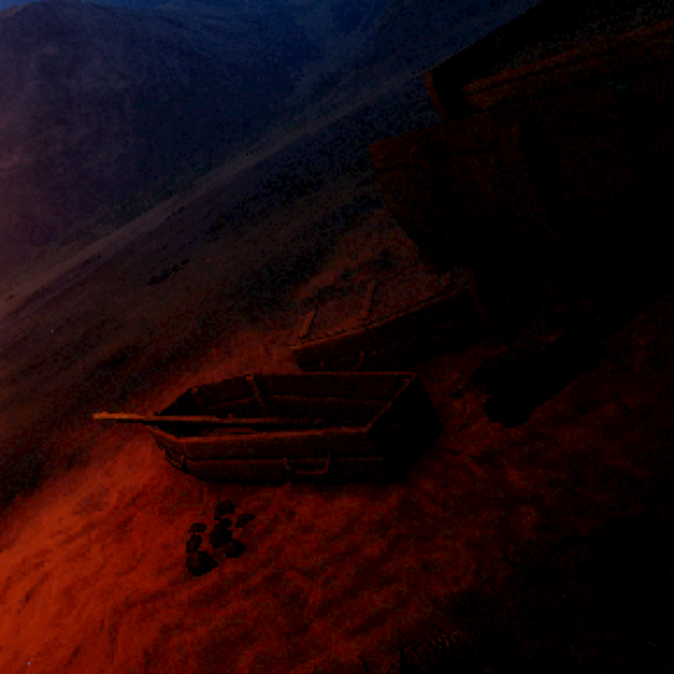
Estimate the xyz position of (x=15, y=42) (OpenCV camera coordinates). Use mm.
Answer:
(-14082, -12907, 31326)

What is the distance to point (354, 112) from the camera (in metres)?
19.4

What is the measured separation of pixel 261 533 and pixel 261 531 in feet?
0.04

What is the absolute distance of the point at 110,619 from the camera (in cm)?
361

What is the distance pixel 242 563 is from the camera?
3.60 metres

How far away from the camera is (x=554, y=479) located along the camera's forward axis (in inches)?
129

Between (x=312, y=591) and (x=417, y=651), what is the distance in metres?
0.76

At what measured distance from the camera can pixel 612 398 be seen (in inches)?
145

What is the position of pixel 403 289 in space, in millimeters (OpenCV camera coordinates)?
(388, -298, 4967)

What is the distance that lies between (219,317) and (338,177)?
16.3 feet

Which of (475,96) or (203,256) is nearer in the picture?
(475,96)

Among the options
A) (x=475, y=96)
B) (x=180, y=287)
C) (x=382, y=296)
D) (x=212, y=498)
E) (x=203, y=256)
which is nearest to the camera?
(x=475, y=96)

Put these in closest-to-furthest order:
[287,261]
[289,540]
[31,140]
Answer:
[289,540] < [287,261] < [31,140]

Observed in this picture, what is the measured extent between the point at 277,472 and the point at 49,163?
2853 centimetres

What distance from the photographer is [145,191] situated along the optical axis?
91.3ft

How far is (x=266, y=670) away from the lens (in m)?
2.89

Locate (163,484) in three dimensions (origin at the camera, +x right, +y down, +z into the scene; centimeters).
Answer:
(-116, 99, 480)

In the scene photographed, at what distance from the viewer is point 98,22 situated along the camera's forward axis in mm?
33085

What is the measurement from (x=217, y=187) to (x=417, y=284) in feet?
51.9

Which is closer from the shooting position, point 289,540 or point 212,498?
point 289,540

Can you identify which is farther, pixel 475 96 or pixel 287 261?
pixel 287 261

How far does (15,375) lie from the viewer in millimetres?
10437

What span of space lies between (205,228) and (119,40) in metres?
22.5
